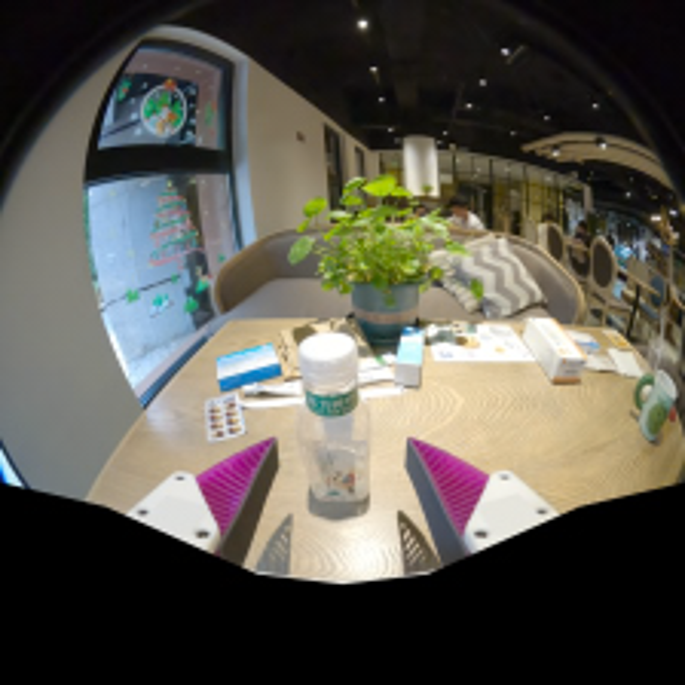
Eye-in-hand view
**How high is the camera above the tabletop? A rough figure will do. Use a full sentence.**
The lens's height over the tabletop is 251 mm.

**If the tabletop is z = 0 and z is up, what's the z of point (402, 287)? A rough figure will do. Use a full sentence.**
Point (402, 287) is 110 mm above the tabletop.

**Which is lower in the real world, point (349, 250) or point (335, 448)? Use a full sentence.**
Of point (349, 250) and point (335, 448), point (335, 448) is lower.

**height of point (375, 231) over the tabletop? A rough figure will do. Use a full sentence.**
Measured up from the tabletop, point (375, 231) is at 201 mm.

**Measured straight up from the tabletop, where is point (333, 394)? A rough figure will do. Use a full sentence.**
Measured up from the tabletop, point (333, 394) is at 135 mm.

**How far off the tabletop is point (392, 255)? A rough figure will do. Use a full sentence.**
Measured up from the tabletop, point (392, 255) is at 165 mm.

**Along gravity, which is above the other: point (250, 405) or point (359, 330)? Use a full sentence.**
Of point (250, 405) and point (359, 330), point (359, 330) is higher.

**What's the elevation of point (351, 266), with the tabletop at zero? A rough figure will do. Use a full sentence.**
Point (351, 266) is 146 mm above the tabletop.

